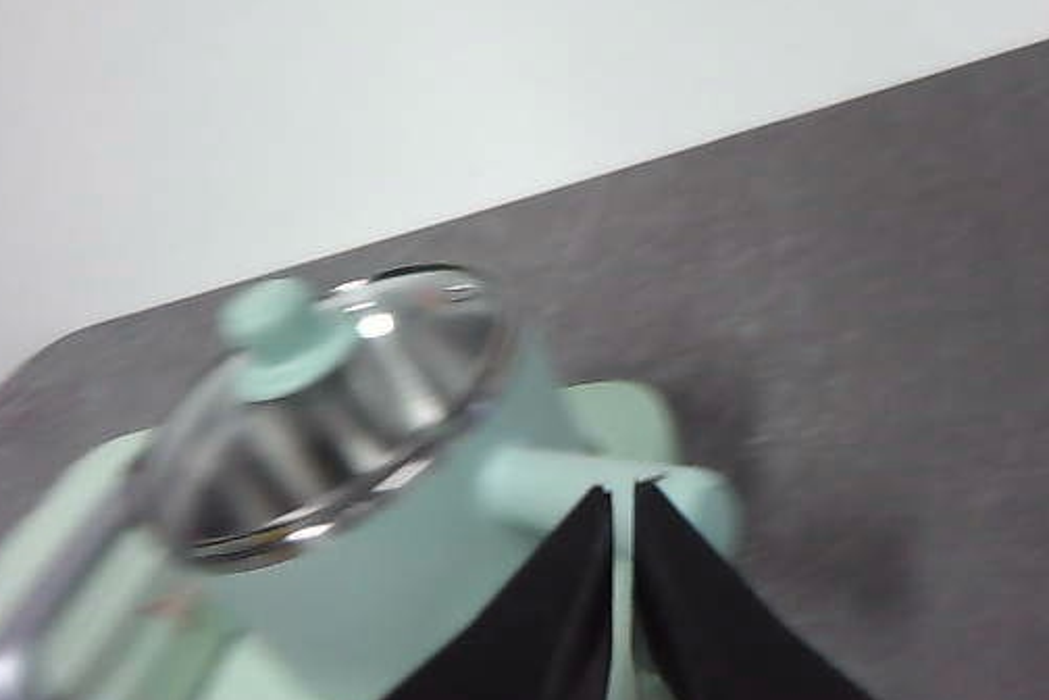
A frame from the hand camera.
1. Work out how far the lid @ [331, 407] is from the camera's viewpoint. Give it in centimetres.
33.5 centimetres
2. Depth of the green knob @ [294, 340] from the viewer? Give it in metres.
0.331 metres
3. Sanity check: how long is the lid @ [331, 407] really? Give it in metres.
0.145 metres
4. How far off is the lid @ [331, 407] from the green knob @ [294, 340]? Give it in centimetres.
2.7 centimetres
